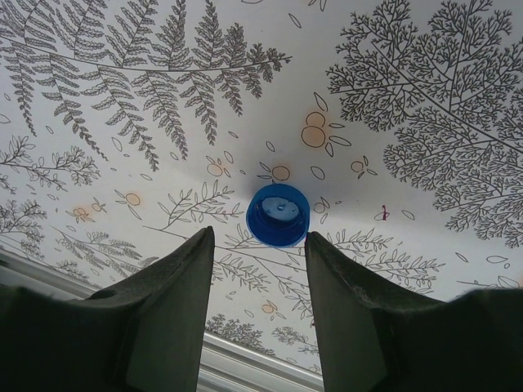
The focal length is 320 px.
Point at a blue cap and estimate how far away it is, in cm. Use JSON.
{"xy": [278, 215], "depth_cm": 16.7}
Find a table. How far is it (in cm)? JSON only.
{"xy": [392, 98], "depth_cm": 13.0}
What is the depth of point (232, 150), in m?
0.16
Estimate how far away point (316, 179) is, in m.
0.15
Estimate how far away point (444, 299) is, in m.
0.17
